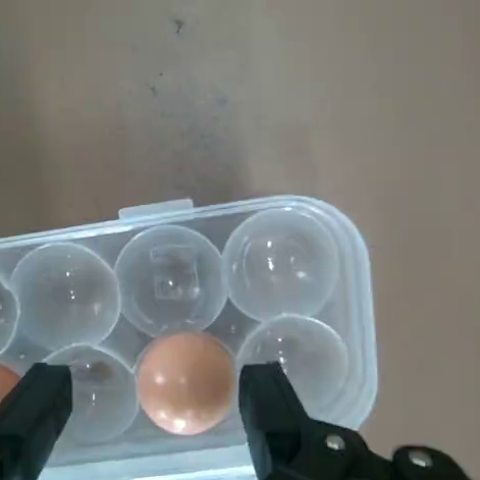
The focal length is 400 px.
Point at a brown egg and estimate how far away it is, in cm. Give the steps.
Position in the image: (185, 374)
Edge pixels: (182, 334), (191, 434)
Span in pixels = √((191 − 182)² + (434 − 334)²) = 100 px
Real span ≈ 4.0 cm
Depth = focal length × real span / span in pixels = 400 × 4.0 / 100 = 16.0 cm
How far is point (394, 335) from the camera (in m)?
0.199
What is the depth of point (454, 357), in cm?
19.9
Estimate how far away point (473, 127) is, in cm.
18.3
